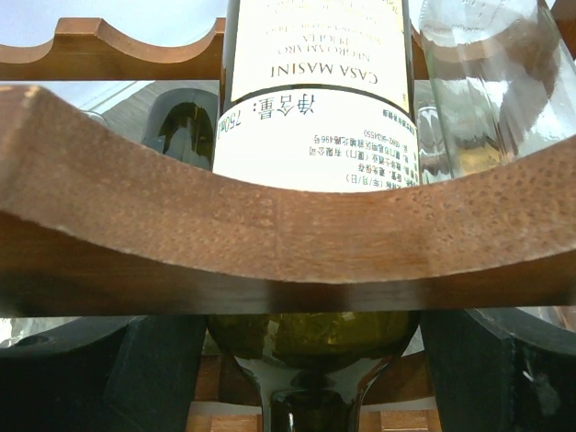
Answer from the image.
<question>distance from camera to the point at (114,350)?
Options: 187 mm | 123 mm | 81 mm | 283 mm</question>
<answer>81 mm</answer>
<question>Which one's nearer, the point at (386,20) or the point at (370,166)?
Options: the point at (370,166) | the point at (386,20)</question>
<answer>the point at (370,166)</answer>
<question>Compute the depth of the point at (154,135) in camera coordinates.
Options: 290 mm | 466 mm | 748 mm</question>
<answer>290 mm</answer>
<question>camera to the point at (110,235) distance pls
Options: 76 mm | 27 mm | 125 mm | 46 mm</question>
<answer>46 mm</answer>
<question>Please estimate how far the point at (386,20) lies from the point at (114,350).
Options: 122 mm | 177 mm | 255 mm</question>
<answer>122 mm</answer>
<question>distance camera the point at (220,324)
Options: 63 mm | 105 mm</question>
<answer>105 mm</answer>
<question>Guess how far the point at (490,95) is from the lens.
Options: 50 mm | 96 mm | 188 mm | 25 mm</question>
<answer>188 mm</answer>
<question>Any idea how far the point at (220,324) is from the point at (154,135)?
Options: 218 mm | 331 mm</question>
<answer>218 mm</answer>
